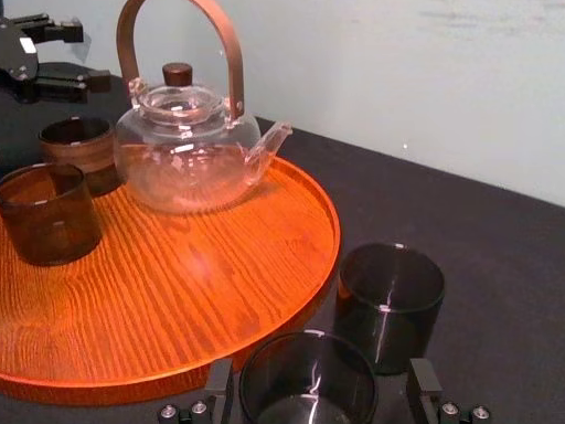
Q1. What is the maximum extent of the teapot near (191, 152) (mm)?
A1. ~193 mm.

Q2. Which would the camera see as farther away: the round wooden tray near (125, 324) or the teapot near (191, 152)?
A2. The teapot.

